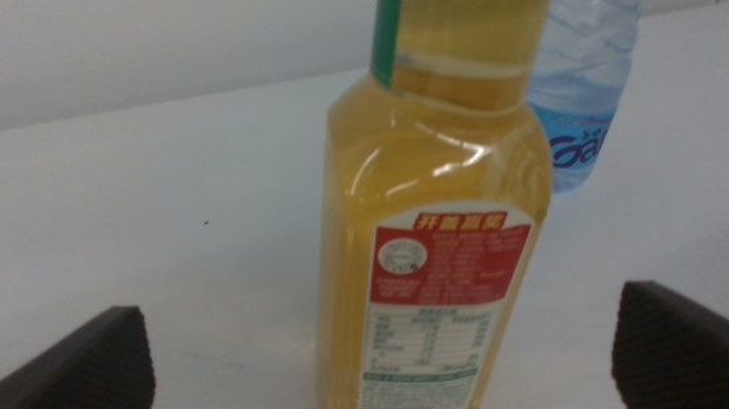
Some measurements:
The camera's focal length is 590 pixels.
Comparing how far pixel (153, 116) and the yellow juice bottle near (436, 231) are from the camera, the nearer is the yellow juice bottle near (436, 231).
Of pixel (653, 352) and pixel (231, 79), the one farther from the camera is pixel (231, 79).
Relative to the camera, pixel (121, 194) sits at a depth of 35 cm.
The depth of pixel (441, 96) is 16 cm.
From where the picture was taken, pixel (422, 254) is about 16 cm away.
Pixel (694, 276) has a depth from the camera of 32 cm.
